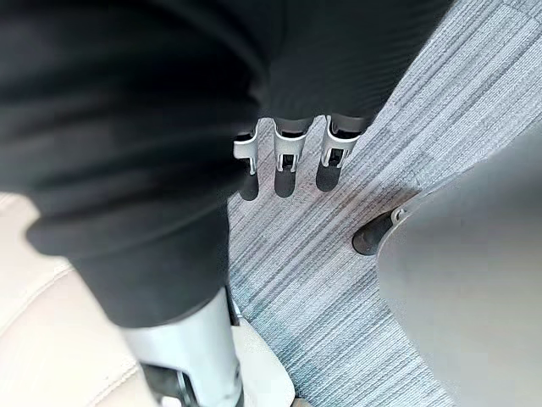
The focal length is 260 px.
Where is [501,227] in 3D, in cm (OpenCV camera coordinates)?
(12.9, 0.7, 13.7)

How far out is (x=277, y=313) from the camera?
0.634 meters

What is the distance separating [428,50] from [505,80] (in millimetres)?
160

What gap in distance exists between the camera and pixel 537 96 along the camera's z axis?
47.2cm

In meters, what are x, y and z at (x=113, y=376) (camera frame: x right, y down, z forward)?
(-0.209, 0.225, 0.355)

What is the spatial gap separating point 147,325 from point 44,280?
497 mm

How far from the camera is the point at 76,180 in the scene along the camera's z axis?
44mm

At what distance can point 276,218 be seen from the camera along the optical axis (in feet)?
2.110

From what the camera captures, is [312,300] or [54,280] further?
[312,300]

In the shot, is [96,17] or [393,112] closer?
[96,17]

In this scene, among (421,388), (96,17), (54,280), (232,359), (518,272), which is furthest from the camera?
(421,388)

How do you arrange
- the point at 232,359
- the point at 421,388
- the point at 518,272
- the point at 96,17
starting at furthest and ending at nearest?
1. the point at 421,388
2. the point at 518,272
3. the point at 232,359
4. the point at 96,17

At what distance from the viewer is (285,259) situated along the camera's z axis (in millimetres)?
629

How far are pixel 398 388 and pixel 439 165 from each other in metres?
0.474

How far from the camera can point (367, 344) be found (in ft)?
1.841

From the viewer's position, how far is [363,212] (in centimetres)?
57.2

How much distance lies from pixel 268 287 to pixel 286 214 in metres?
0.189

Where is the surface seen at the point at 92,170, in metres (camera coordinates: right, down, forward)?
(-0.029, -0.008, 0.044)

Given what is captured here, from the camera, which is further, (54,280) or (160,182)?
(54,280)

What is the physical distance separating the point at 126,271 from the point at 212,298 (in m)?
0.023

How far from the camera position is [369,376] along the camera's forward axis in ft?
1.830

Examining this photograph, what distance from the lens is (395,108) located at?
567mm

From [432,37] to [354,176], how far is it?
1.114 feet
